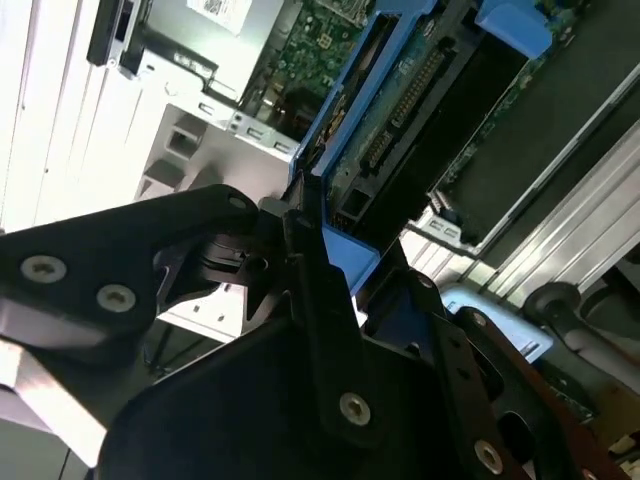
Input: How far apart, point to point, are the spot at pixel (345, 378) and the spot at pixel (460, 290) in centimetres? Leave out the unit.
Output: 52
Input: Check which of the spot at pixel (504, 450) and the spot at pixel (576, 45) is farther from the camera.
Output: spot at pixel (576, 45)
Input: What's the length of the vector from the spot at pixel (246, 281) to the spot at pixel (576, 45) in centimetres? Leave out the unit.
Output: 42
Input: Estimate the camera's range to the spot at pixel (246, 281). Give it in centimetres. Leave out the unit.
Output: 11
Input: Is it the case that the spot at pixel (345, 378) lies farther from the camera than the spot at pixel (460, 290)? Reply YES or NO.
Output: NO
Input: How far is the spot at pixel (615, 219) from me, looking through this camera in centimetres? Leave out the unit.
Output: 53
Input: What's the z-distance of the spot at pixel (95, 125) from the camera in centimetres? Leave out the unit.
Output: 46
